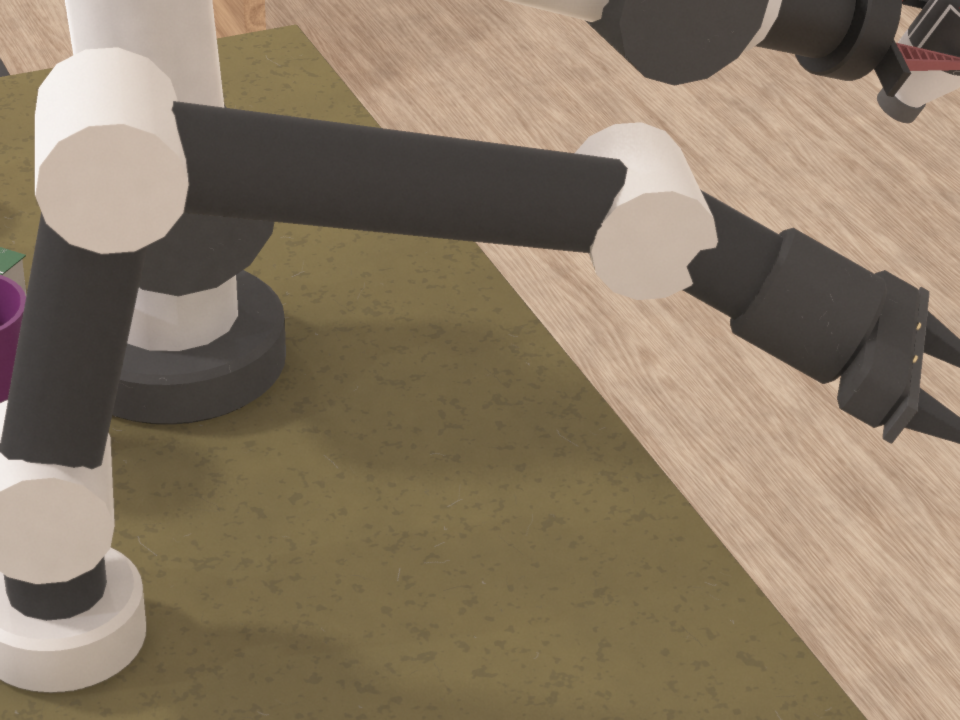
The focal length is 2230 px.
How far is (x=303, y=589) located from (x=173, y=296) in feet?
0.650

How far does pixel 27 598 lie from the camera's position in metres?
1.085

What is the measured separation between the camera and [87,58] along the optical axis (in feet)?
3.205

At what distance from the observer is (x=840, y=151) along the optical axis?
11.346ft

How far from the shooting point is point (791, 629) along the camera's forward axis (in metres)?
1.148

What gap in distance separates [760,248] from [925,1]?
407mm

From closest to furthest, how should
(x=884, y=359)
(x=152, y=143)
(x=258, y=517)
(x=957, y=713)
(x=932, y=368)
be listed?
(x=152, y=143)
(x=884, y=359)
(x=258, y=517)
(x=957, y=713)
(x=932, y=368)

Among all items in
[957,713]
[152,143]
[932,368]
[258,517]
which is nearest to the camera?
[152,143]

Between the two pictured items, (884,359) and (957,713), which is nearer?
(884,359)

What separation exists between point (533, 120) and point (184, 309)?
2294 mm

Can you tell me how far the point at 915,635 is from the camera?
8.369 feet

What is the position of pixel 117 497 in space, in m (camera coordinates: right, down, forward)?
(-0.199, 0.075, 1.225)

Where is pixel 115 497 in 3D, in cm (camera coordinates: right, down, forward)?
(-20.0, 7.5, 122.5)

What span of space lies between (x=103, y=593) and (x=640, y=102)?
2563 millimetres

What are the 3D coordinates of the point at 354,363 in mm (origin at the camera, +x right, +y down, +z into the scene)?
(-75, 2, 1334)

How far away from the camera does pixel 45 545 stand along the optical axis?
105.0 centimetres

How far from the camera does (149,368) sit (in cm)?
126.5

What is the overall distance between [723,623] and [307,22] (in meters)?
2.757

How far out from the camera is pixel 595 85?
361.9cm

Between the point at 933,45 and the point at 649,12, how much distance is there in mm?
241

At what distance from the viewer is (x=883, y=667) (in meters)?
2.506

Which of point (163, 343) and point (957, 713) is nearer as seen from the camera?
point (163, 343)
